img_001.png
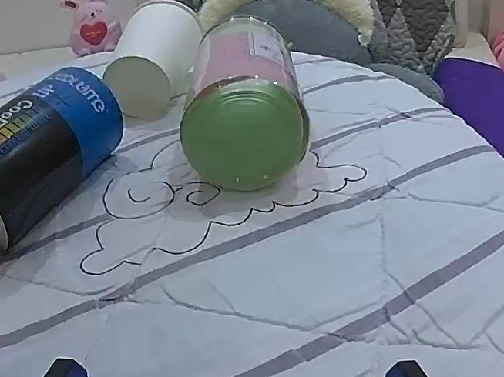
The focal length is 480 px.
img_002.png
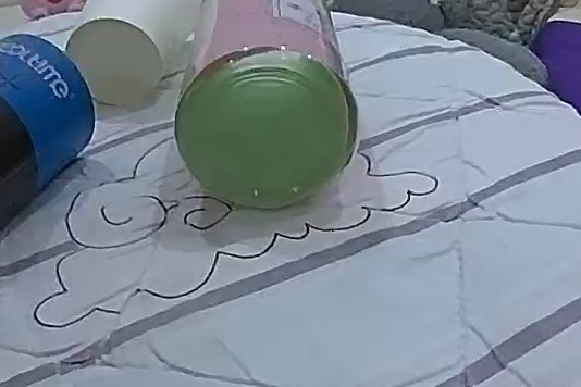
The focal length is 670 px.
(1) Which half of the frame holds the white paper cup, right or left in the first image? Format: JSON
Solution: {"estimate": "left"}
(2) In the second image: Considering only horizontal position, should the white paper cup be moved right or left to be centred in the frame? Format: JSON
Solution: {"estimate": "right"}
